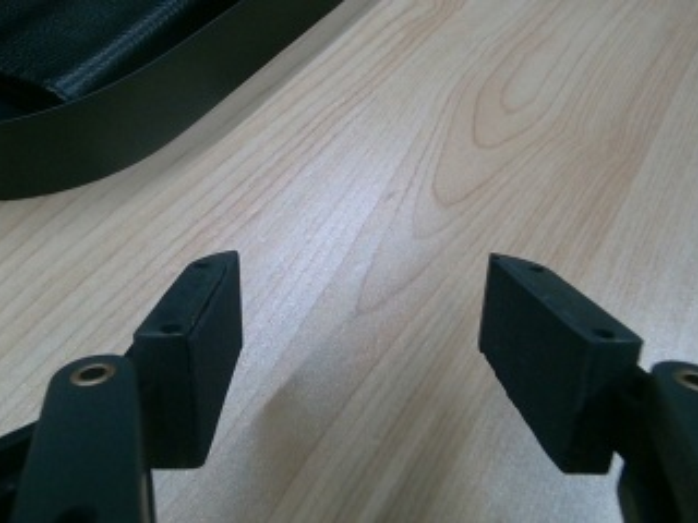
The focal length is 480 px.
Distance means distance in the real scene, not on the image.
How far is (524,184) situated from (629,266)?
3.9cm

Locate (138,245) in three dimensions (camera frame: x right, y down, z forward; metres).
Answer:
(-0.066, -0.005, 0.143)

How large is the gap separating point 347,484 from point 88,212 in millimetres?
117

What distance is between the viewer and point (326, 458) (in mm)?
111

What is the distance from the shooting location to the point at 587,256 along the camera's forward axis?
14.1 centimetres

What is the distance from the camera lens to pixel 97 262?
0.140 m

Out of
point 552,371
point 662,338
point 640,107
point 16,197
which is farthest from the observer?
point 640,107

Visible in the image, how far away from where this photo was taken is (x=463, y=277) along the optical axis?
0.451 feet

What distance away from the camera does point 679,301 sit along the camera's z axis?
133mm

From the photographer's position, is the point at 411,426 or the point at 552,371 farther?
the point at 411,426

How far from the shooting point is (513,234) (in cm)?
14.6

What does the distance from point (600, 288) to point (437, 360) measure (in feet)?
0.169

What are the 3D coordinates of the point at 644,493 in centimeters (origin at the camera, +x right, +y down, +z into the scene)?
(3.9, 3.1, 6.5)

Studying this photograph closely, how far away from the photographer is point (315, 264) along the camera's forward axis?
0.140m

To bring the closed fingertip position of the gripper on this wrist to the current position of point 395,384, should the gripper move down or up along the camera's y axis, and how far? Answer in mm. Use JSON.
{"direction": "down", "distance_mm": 24}

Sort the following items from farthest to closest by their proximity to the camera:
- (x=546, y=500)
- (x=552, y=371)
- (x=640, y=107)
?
1. (x=640, y=107)
2. (x=546, y=500)
3. (x=552, y=371)

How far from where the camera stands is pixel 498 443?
0.371 feet

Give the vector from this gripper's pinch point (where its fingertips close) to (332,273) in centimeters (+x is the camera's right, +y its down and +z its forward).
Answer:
(-0.7, -0.4, 2.4)

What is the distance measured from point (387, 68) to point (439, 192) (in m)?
0.066

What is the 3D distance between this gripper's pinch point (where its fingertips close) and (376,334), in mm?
19

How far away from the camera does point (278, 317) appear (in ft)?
0.427

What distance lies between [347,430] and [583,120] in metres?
0.135

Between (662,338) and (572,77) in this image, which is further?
(572,77)

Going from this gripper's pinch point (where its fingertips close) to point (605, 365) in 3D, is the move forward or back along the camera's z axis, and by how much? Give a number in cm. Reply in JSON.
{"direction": "back", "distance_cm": 4.4}

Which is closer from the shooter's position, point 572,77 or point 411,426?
point 411,426

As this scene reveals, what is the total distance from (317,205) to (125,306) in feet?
0.214

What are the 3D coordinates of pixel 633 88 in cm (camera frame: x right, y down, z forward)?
(10.4, -6.4, 18.1)
